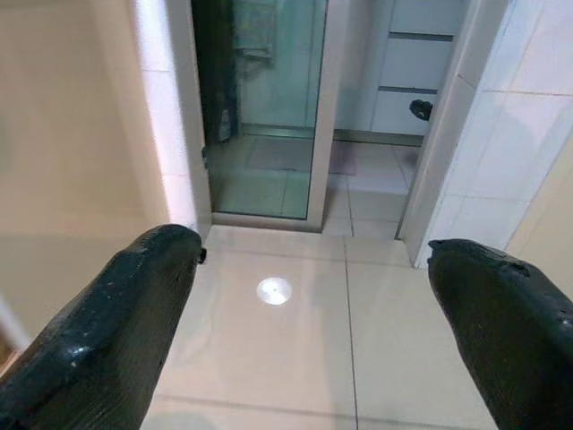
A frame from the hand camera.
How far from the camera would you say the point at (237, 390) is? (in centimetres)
80.2 centimetres
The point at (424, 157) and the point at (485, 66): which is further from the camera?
the point at (424, 157)
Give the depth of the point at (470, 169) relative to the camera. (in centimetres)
90.7 centimetres
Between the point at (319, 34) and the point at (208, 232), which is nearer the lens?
the point at (319, 34)
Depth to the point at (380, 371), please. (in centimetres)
84.4 centimetres
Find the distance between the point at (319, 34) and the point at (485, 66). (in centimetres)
40.6 centimetres
